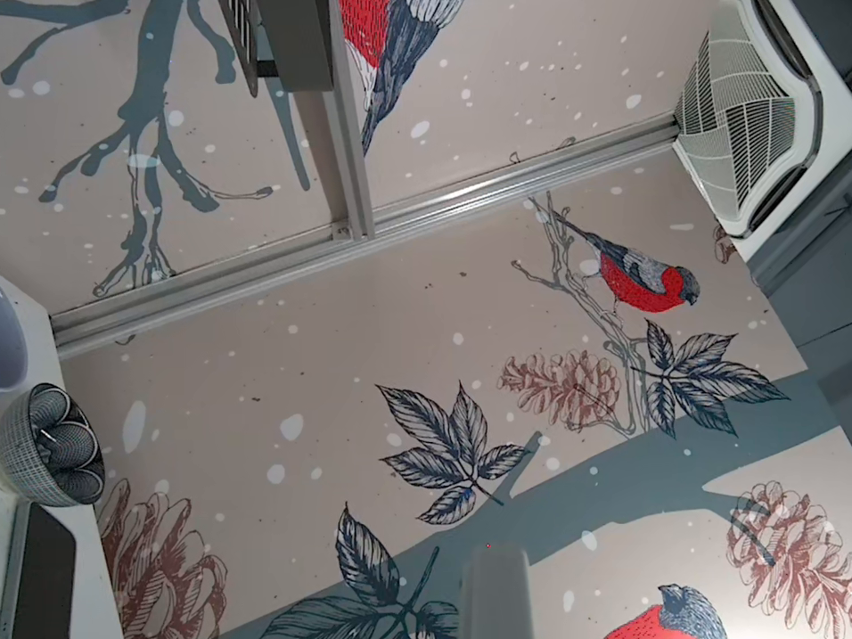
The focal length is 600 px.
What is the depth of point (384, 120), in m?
0.739
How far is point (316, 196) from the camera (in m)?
0.805
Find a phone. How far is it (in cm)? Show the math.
Location: (44, 544)
Opposite edges: (5, 588), (72, 593)
Size in pixels = sqrt((72 - 5)^2 + (593 - 588)^2) = 67 px
True size: about 6.2 cm
Distance from the camera = focal length * true size / size in pixels = 600 * 6.2 / 67 = 55.5 cm
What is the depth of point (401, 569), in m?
0.758
